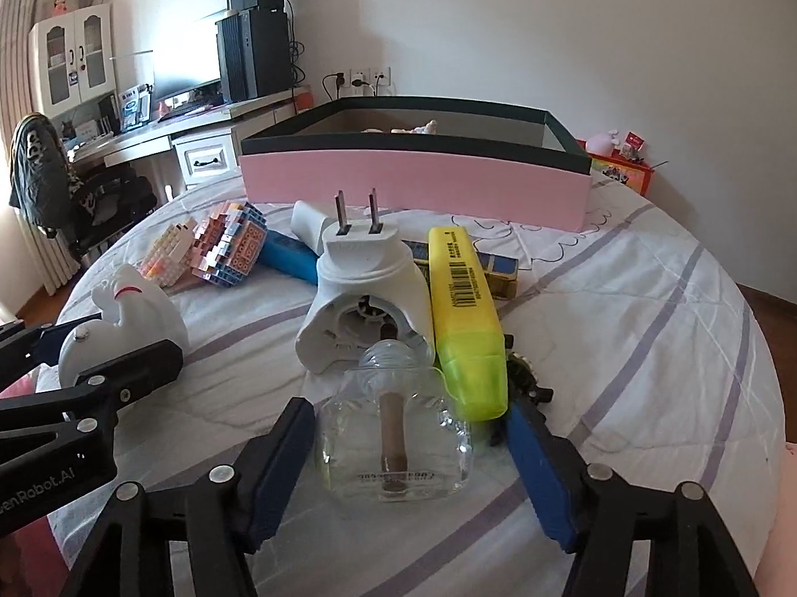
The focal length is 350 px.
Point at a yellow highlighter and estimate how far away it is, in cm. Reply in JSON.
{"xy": [465, 313], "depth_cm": 13.4}
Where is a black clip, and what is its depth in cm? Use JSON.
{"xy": [528, 382], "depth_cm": 12.3}
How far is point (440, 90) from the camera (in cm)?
118.7
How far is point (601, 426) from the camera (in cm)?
11.6
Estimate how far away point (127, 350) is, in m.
0.106
